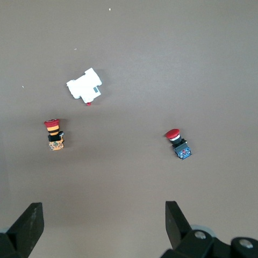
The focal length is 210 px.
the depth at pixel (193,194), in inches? 23.9 inches
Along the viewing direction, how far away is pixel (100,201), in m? 0.590 meters
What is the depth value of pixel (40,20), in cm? 49.9 centimeters
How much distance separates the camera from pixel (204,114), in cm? 56.8 centimeters
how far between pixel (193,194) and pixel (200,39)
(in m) 0.424 meters
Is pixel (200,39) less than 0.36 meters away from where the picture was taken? no
